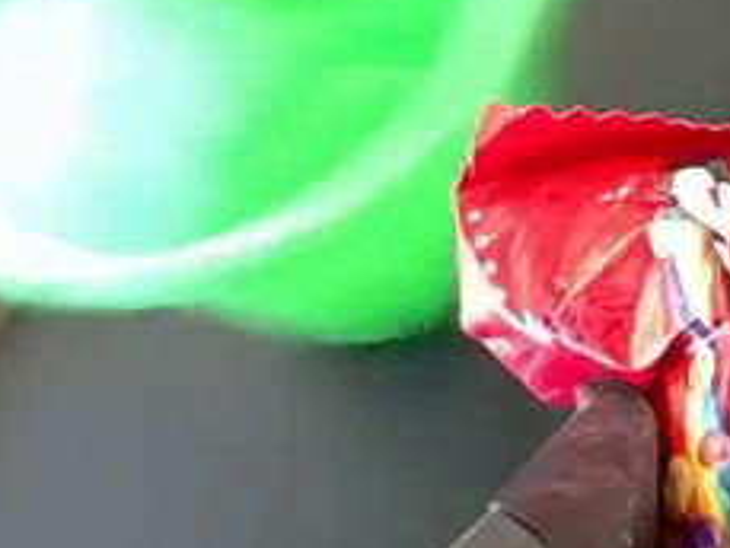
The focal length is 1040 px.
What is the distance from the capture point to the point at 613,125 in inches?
4.11

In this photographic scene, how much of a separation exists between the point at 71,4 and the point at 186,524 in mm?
161

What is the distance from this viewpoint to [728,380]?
3.50 inches

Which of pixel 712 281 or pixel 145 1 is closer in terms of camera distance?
pixel 712 281

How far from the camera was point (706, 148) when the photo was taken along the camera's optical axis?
0.339ft

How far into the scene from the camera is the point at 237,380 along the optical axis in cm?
36.3

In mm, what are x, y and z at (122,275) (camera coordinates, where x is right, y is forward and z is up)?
(-47, 227, 0)

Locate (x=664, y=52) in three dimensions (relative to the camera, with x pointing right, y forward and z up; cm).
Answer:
(10.4, 34.8, 7.8)

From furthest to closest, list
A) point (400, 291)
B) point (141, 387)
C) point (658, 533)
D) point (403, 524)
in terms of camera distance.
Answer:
point (141, 387) > point (403, 524) > point (400, 291) > point (658, 533)

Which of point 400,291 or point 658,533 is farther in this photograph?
point 400,291

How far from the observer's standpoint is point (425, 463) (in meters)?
0.33

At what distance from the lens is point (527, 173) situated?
10.8 centimetres

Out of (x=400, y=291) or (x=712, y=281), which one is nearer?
(x=712, y=281)

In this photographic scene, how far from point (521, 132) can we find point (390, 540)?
237mm

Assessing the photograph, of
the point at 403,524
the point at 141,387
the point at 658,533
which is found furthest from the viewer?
the point at 141,387

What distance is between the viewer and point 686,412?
89 mm

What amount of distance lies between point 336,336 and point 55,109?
106 mm

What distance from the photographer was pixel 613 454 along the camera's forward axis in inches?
3.24

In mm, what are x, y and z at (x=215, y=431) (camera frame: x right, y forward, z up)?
(-46, 359, -51)

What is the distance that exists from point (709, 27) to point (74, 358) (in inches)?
9.83

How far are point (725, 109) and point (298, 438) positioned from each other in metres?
0.18

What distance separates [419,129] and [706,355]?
0.13m

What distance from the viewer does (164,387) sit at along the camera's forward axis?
0.37 metres
